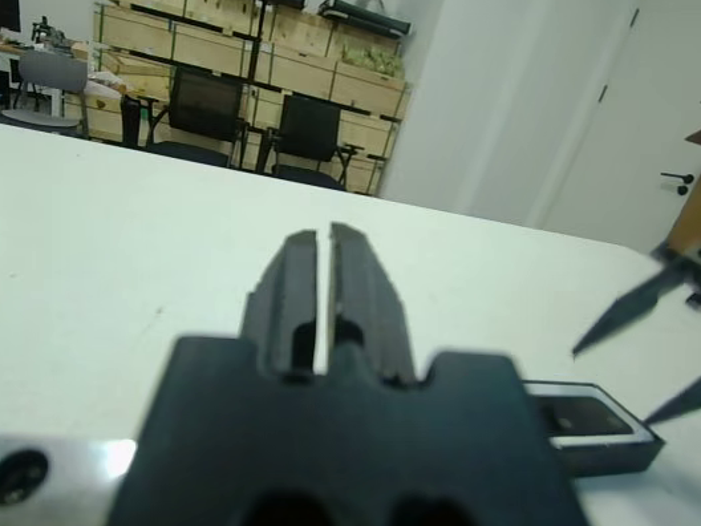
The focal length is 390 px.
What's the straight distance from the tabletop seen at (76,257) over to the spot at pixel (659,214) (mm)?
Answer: 2524 millimetres
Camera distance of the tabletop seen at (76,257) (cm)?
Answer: 26.8 centimetres
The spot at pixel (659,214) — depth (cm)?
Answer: 207.5 centimetres
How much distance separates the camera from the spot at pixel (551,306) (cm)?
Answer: 42.7 centimetres
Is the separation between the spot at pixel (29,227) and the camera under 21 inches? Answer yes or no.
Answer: yes
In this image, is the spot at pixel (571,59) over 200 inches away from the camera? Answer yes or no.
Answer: no
